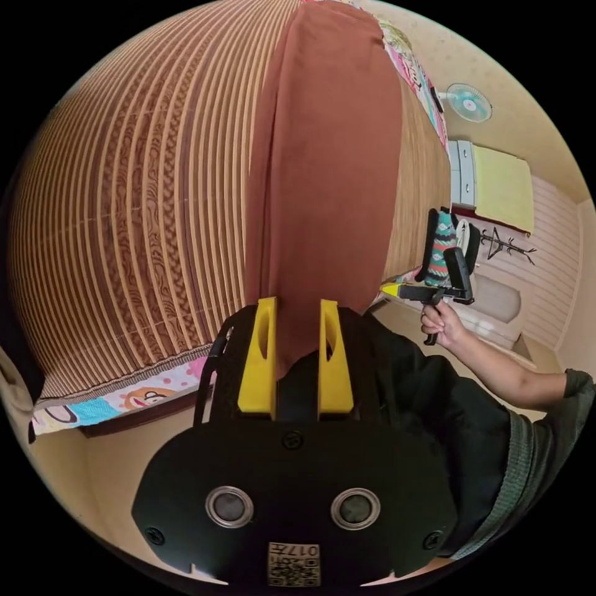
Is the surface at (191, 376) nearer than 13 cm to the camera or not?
No.
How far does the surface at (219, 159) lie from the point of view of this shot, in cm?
Looks like 17.3 cm.
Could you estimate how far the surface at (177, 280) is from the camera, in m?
The surface at (177, 280) sits about 0.198 m away.
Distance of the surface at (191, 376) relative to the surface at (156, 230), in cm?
23.7 cm or so.
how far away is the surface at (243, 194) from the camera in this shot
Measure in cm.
Roughly 21.7 cm from the viewpoint.
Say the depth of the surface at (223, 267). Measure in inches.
Depth: 9.3 in.
